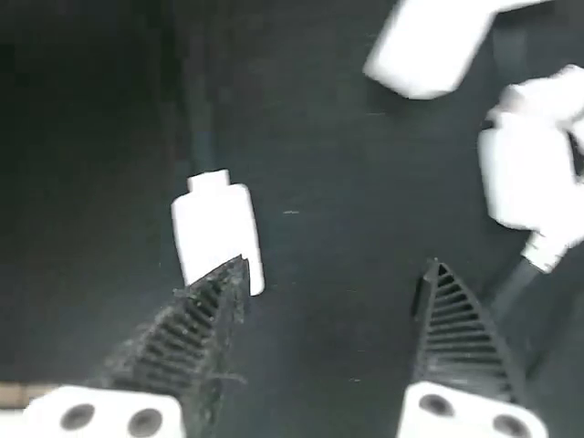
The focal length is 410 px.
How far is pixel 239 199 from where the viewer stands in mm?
194

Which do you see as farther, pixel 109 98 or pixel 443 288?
pixel 109 98

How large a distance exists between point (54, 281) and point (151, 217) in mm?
50

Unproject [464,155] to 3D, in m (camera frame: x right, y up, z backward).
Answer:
(0.093, 0.030, -0.218)

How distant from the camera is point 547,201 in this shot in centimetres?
21.4

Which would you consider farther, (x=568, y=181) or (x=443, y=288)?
(x=568, y=181)

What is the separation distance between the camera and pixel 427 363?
87mm

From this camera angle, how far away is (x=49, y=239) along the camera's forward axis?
18.2 cm

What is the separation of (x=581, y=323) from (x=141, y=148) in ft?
0.88

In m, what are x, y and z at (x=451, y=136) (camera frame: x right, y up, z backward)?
(0.085, 0.040, -0.215)

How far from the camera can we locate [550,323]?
24.5 cm

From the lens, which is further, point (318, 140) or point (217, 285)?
point (318, 140)

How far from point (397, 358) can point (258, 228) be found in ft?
0.35

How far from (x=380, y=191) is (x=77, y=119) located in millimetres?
144

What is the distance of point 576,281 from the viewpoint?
0.24m

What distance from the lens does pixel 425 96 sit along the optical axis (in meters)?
0.20

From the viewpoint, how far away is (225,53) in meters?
0.19

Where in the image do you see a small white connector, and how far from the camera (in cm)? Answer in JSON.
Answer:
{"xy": [215, 233], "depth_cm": 19.2}
